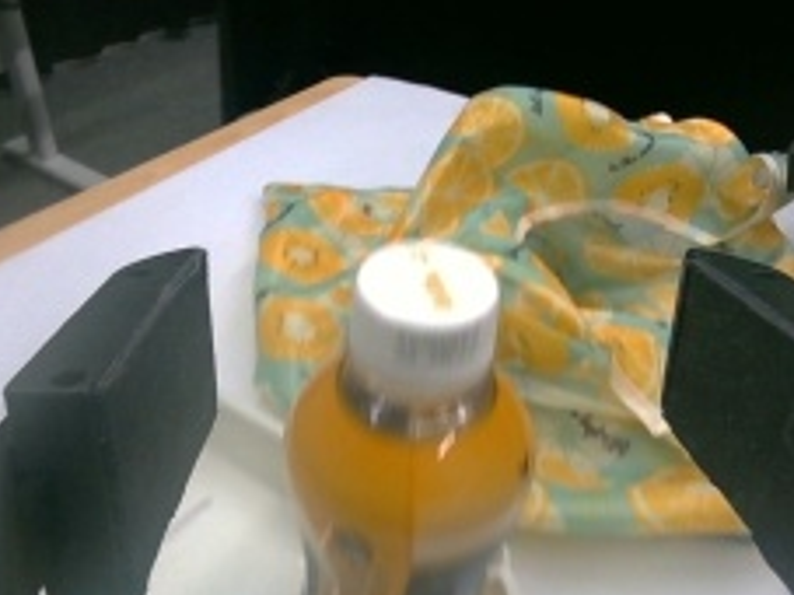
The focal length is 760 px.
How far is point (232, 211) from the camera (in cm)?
50.2
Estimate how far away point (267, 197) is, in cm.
48.3
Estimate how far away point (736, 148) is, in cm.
37.8
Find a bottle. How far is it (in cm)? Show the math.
Location: (410, 484)
Edges: (295, 493), (526, 493)
Apparent span = 526 − 295 = 231 px
Physical span ≈ 5.2 cm
Depth = focal length × physical span / apparent span = 760 × 5.2 / 231 = 17.1 cm
